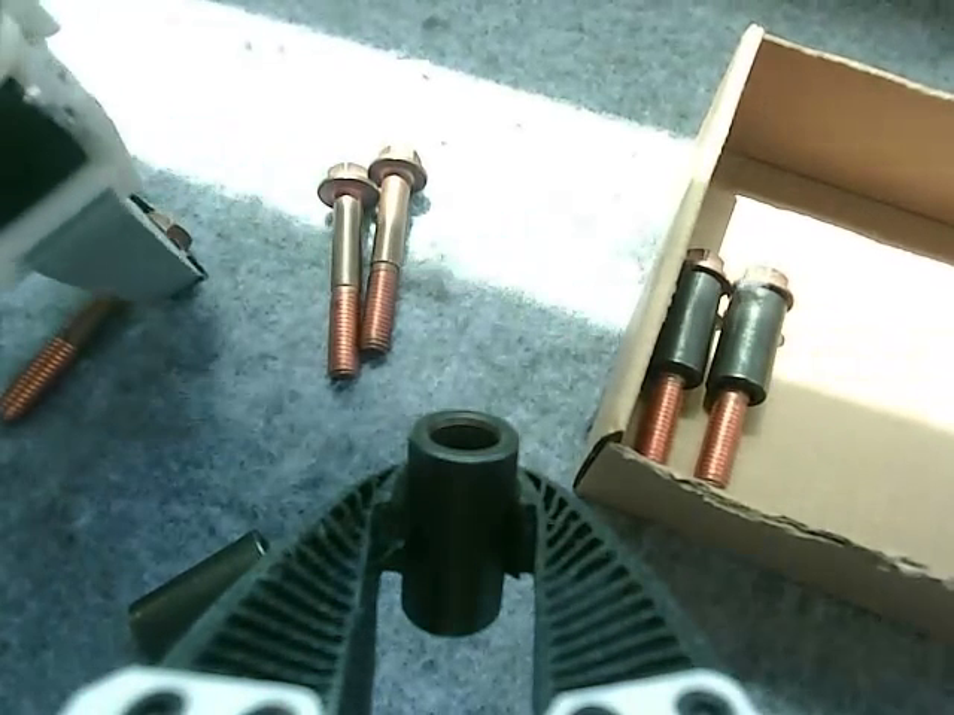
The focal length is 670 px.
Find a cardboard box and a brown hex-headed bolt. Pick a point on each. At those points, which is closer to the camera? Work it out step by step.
Cardboard box: at (823, 182), depth ≈ 25.4 cm
Brown hex-headed bolt: at (740, 373), depth ≈ 19.6 cm
Comparison: 19.6 < 25.4
Closer to the camera: brown hex-headed bolt
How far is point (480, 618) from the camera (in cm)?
11.9
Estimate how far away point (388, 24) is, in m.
0.278
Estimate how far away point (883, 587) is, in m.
0.160
